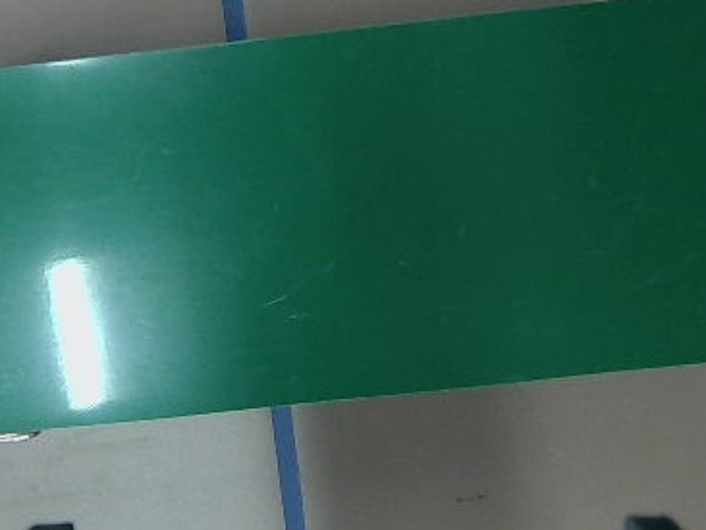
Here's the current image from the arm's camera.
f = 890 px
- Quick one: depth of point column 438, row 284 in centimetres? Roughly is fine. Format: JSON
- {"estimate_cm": 37}
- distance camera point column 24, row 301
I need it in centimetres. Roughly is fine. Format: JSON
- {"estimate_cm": 36}
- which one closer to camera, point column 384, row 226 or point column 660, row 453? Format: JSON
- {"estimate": "point column 384, row 226"}
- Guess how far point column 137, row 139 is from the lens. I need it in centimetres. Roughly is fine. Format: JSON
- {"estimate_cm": 35}
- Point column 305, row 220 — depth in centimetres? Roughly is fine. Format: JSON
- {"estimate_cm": 36}
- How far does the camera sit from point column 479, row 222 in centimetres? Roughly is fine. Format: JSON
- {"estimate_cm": 37}
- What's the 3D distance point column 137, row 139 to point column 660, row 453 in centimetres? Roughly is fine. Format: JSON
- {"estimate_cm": 29}
